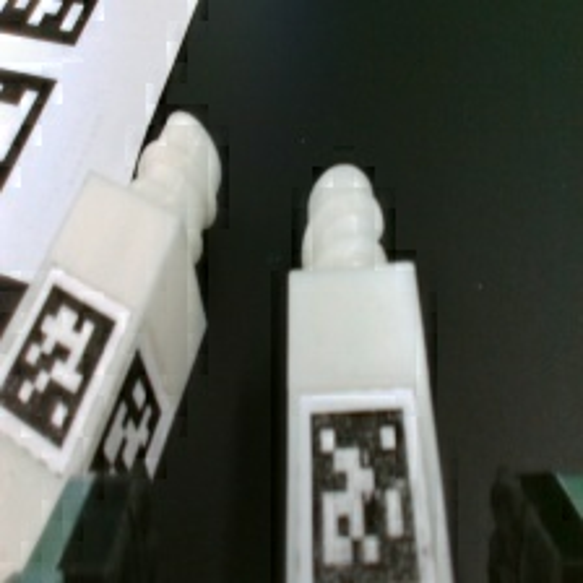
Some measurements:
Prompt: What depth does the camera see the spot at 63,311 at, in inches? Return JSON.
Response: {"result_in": 3.9}

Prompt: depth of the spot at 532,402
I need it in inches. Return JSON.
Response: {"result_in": 4.6}

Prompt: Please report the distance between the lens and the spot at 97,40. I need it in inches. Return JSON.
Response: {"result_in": 7.3}

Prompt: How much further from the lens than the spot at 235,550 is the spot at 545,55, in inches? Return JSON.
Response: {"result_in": 2.5}

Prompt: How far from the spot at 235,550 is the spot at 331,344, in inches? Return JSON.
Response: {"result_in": 1.7}

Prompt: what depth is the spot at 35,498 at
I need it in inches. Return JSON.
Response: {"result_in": 3.2}

